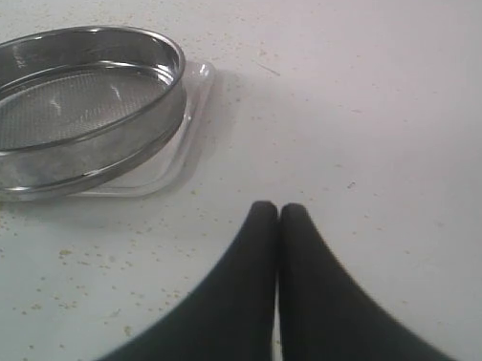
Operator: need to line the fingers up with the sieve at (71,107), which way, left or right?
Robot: Left, as far as I can tell.
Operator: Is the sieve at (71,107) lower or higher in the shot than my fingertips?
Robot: The sieve at (71,107) is higher in the shot.
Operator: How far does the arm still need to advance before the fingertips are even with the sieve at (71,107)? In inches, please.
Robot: Roughly 12.7 in ahead of the tips.
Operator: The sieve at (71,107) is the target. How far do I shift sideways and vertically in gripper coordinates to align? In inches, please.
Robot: Shift 7.6 in left and 3.2 in down.
